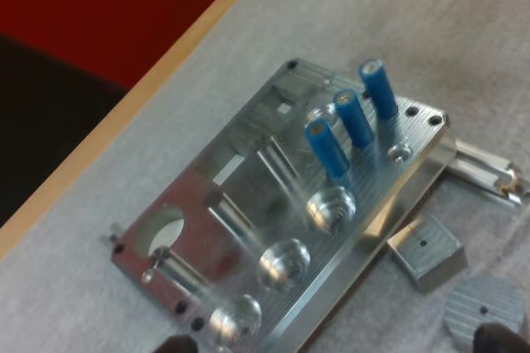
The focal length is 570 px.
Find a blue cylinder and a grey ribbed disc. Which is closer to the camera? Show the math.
Blue cylinder: at (372, 74), depth ≈ 40.9 cm
Grey ribbed disc: at (482, 299), depth ≈ 36.6 cm
Compare the depths: 36.6 < 40.9
Closer: grey ribbed disc
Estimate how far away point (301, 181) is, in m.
0.439
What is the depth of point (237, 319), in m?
0.395
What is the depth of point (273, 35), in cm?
65.7
